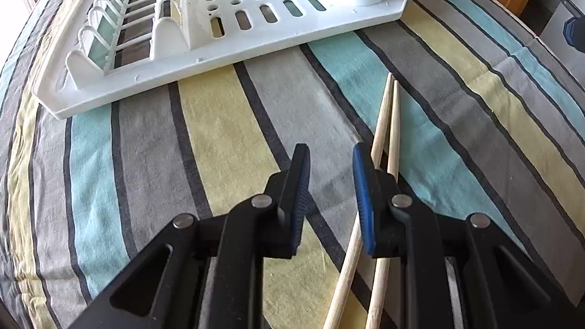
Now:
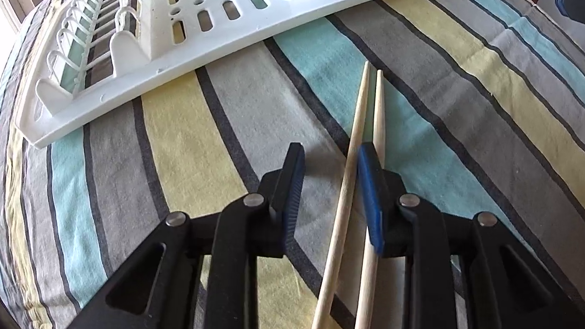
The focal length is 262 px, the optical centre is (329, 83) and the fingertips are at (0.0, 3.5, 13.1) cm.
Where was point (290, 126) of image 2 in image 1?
[323, 121]
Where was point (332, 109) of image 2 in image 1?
[359, 110]
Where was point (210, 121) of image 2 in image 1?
[248, 110]
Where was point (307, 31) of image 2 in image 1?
[338, 41]
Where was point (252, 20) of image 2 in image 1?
[289, 26]
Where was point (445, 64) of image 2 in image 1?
[454, 82]
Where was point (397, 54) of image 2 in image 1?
[414, 70]
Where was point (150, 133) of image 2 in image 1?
[186, 116]
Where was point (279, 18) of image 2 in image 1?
[314, 27]
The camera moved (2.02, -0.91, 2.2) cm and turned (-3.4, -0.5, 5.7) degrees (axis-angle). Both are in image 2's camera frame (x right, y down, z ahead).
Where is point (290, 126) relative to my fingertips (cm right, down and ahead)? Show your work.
Same point in image 1: (323, 121)
Lens distortion: small
With the camera's turn undone = (323, 121) rotated by (3.4, 0.5, -5.7) degrees = (328, 106)
Shift in x = 328 − 290 = 38 px
Pixels from centre = 328 − 329 = -1 px
Depth = (focal length × move right − pixels from centre × move ahead) / shift = (262 × 2.02 − (-1) × 2.2) / 38 = (529.24 − (-2.2)) / 38 = 531.44 / 38 = 14.0 cm
Right of the camera = (x − centre x) × depth / focal length = (290 − 329) × 14.0 / 262 = -2.1 cm
Down from the camera = (y − centre y) × depth / focal length = (126 − 83) × 14.0 / 262 = 2.3 cm
From the fingertips = (right, down, depth) − fingertips = (-2.1, 2.3, 14.0) − (0.0, 3.5, 13.1) = (-2.1, -1.2, 0.9) cm
Is that point where the fingertips would close? maybe
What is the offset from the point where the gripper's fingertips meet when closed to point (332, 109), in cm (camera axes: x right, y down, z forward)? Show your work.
Same point in image 1: (359, 110)
Lens distortion: small
With the camera's turn undone = (359, 110) rotated by (3.4, 0.5, -5.7) degrees = (363, 91)
Shift in x = 363 − 332 = 31 px
Pixels from centre = 363 − 329 = 34 px
Depth = (focal length × move right − pixels from centre × move ahead) / shift = (262 × 2.02 − 34 × 2.2) / 31 = (529.24 − 74.8) / 31 = 454.44 / 31 = 14.7 cm
Right of the camera = (x − centre x) × depth / focal length = (332 − 329) × 14.7 / 262 = 0.2 cm
Down from the camera = (y − centre y) × depth / focal length = (109 − 83) × 14.7 / 262 = 1.5 cm
From the fingertips = (right, down, depth) − fingertips = (0.2, 1.5, 14.7) − (0.0, 3.5, 13.1) = (0.2, -2.0, 1.6) cm
Is that point where the fingertips would close? no
